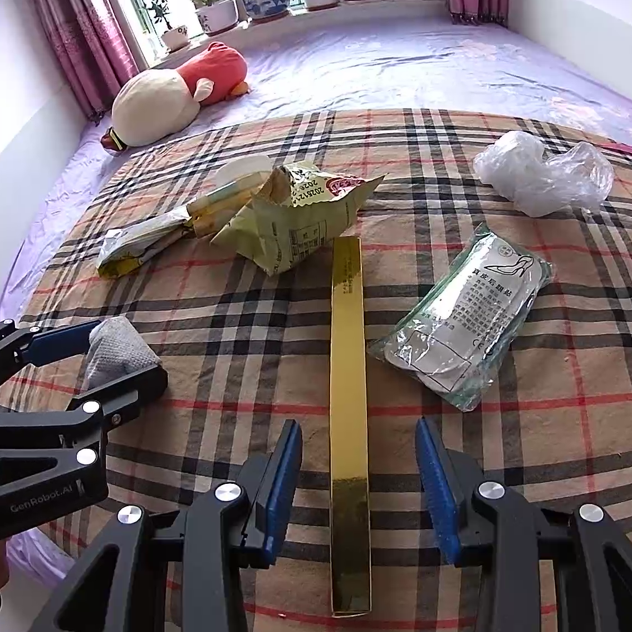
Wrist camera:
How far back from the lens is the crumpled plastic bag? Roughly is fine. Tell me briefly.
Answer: Relative to the camera, the crumpled plastic bag sits at a depth of 15 centimeters.
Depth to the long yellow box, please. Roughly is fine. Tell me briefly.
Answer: From where the picture was taken, the long yellow box is about 12 centimeters away.
